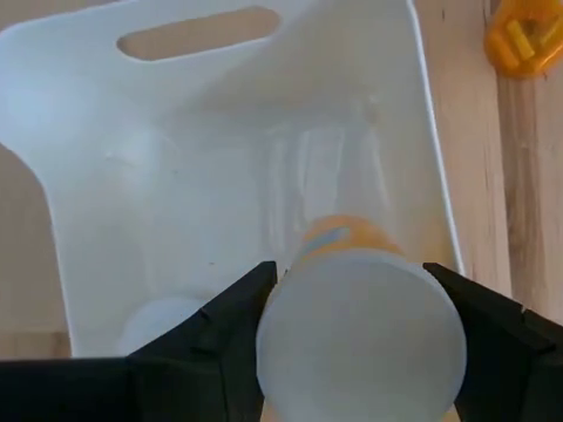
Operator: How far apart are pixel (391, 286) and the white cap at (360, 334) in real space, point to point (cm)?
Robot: It's about 1 centimeter.
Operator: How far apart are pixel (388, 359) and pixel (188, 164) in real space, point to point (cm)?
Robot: It's about 15 centimeters.
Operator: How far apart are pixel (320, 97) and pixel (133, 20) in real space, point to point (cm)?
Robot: It's about 9 centimeters.
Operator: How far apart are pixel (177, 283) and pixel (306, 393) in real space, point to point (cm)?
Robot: It's about 13 centimeters.
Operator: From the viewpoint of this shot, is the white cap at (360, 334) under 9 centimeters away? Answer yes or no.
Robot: Yes.
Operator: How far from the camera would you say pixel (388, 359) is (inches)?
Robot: Pixel (388, 359) sits about 3 inches away.
